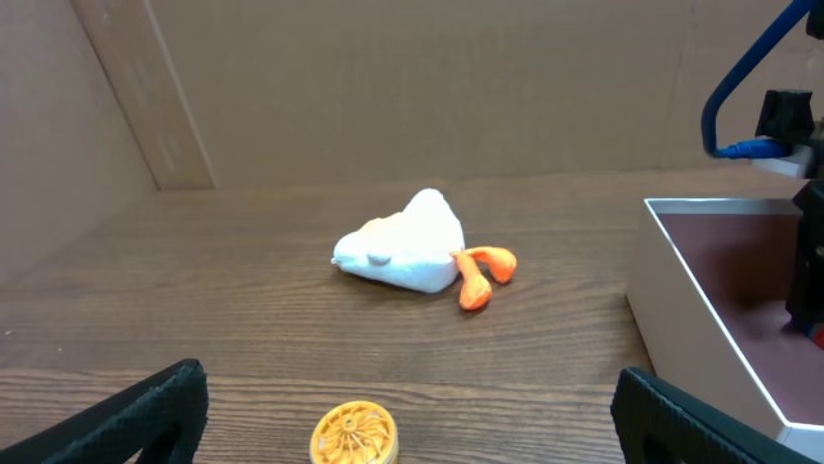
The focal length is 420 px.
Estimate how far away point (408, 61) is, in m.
0.540
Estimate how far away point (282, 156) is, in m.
0.632
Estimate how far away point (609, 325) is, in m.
0.330
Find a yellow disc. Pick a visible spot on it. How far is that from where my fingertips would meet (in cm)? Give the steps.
Where the fingertips would meet: at (409, 381), depth ≈ 9.5 cm
Yellow disc: at (355, 431), depth ≈ 24.6 cm
Ahead = object depth - fingertip depth = 24.6 - 9.5 = 15.1 cm
Right of the fingertips ≈ -3.3 cm
Down from the fingertips ≈ 8.3 cm
Total distance = √(ahead² + right² + down²) = √(15.1² + (-3.3)² + 8.3²) = 17.5 cm
